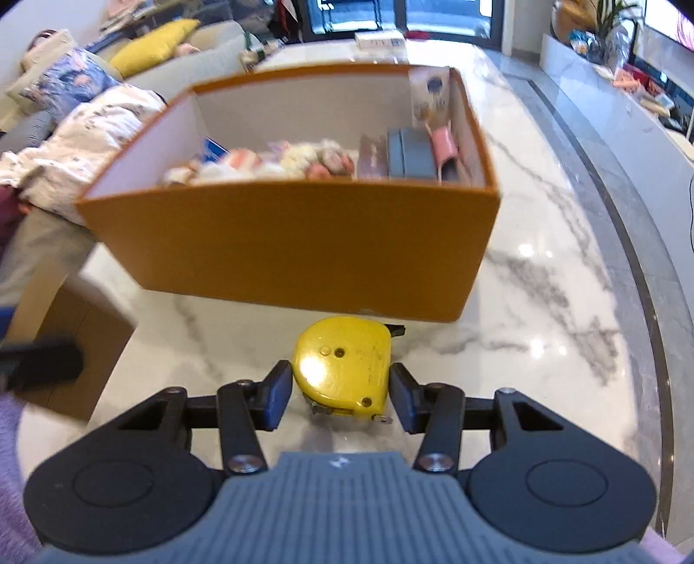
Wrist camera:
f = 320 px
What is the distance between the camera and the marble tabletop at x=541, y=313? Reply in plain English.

22.2 centimetres, roughly.

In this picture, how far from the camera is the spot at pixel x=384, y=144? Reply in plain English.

25.4 centimetres from the camera.

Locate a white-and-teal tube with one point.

I can't find the white-and-teal tube in this picture.

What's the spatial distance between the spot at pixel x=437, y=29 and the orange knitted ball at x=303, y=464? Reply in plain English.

I don't see any orange knitted ball in this image.

